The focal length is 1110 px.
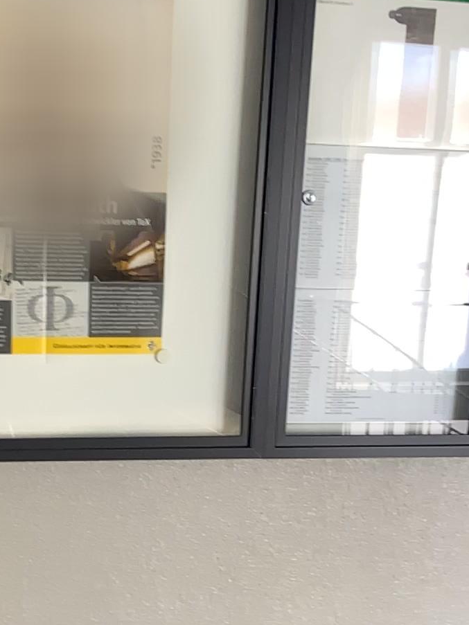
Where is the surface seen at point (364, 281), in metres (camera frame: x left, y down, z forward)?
(-0.28, -0.07, 2.47)

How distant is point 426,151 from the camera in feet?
8.10

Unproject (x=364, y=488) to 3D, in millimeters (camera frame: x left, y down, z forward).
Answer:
(-295, 404, 2540)

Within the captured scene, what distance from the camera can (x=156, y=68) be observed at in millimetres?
2285

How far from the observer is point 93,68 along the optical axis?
88.6 inches

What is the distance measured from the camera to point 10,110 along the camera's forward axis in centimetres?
221

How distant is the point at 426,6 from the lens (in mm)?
2425

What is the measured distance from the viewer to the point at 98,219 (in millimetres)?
2283

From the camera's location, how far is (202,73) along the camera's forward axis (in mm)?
2313

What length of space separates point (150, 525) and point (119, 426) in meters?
0.24

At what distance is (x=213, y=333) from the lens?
2.40 metres

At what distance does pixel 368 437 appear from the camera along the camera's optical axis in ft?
8.22

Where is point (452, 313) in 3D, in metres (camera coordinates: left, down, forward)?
(-0.49, 0.00, 2.54)

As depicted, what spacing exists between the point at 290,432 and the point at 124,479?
1.25 ft
